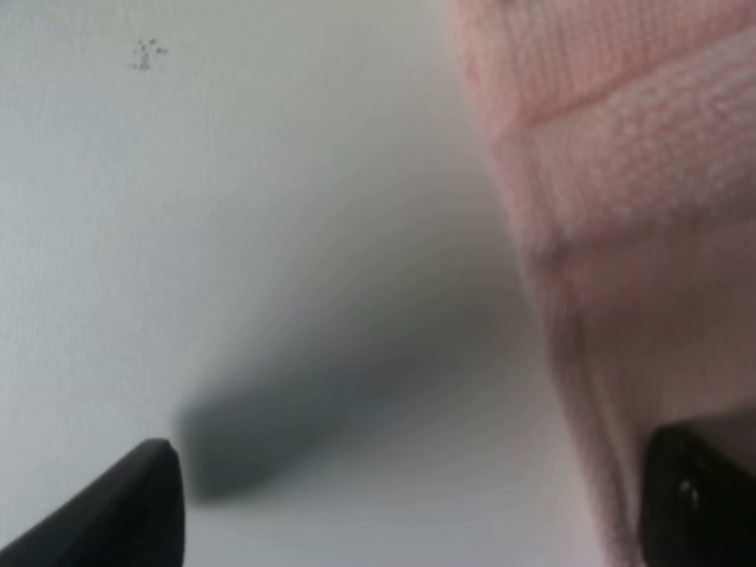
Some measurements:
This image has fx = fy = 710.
[request] In gripper terms, how much left/right and up/down until the tool tip points at the towel @ <613, 176>?
[reply] Right 1.2 inches; up 2.0 inches
[request] What's the distance to the towel @ <613, 176> from the camera position?
[reply] 4.2 inches
